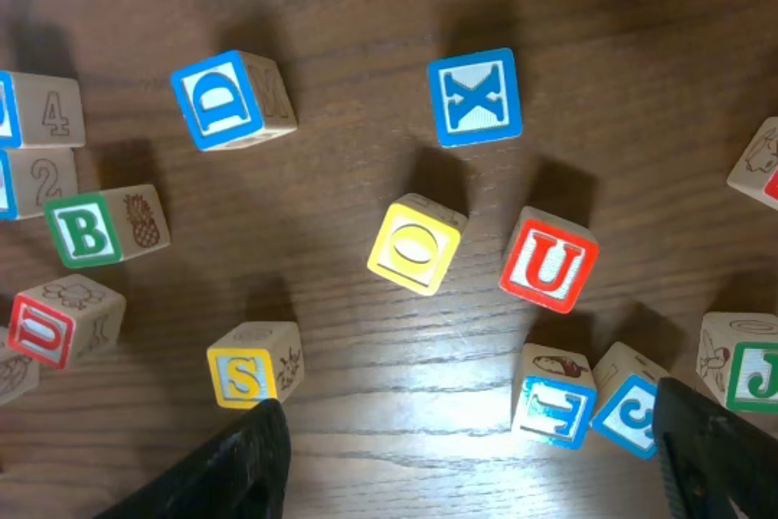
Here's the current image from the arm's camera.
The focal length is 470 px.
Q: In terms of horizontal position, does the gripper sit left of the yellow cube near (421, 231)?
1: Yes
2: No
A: 2
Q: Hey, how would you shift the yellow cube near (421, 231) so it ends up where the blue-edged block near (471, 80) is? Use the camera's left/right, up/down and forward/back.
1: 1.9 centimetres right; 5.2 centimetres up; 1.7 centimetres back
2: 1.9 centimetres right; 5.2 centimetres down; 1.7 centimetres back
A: 1
